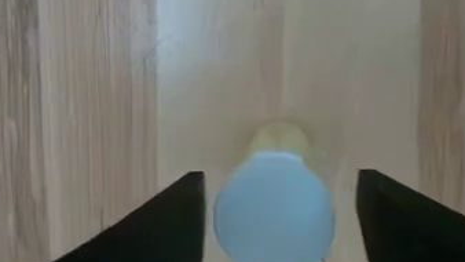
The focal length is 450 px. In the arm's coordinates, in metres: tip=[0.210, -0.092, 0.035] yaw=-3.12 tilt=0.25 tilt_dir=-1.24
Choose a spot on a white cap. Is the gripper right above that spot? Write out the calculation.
White cap: pixel (275, 215)
Where the gripper would land: (287, 192)
Offset right in the picture ≈ -0.002 m
Offset up in the picture ≈ -0.002 m
Picture right, in the arm's axes = (cos(yaw), sin(yaw)) = (cos(-3.12), sin(-3.12)) = (-1.000, -0.022)
Picture up, in the arm's axes = (-sin(yaw), cos(yaw)) = (0.022, -1.000)
Move = offset right × picture right + offset up × picture up = -0.002 × (-1.000, -0.022) + (-0.002) × (0.022, -1.000) = (0.002, 0.002) m
New position = tip + move = (0.210, -0.092) + (0.002, 0.002) = (0.212, -0.090) m
Length of the move = √(0.002² + 0.002²) = 0.003 m
Lined up (within 0.02 m)? 0.003 < 0.02, so yes
